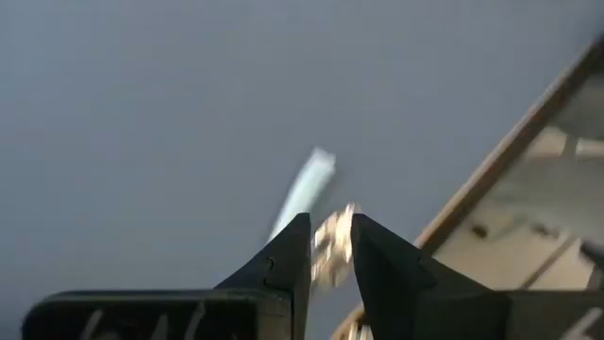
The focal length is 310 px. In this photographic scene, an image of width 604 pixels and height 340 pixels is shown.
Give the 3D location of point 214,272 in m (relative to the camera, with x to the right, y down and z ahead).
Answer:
(-0.063, 0.069, 0.213)

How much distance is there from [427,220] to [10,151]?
0.265 metres

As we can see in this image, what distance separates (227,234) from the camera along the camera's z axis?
0.204 m

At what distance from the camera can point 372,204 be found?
219 millimetres

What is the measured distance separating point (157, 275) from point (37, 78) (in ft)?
0.433

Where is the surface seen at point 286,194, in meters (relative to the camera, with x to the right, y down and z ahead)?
(-0.012, 0.014, 0.201)

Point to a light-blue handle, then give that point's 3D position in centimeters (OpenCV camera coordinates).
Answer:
(304, 189), at (0.0, 1.0, 20.0)

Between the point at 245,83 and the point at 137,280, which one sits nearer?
the point at 245,83

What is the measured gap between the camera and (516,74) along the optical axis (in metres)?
0.203

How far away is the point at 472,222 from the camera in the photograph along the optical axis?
271 millimetres

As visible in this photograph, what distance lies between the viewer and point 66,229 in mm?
180

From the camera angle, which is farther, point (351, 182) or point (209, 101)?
point (351, 182)

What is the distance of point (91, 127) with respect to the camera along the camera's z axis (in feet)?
0.532

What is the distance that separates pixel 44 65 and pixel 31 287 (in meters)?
0.138

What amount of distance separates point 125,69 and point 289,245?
137 millimetres

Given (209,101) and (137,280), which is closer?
(209,101)

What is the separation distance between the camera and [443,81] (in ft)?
0.637

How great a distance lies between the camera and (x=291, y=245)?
7.8 centimetres
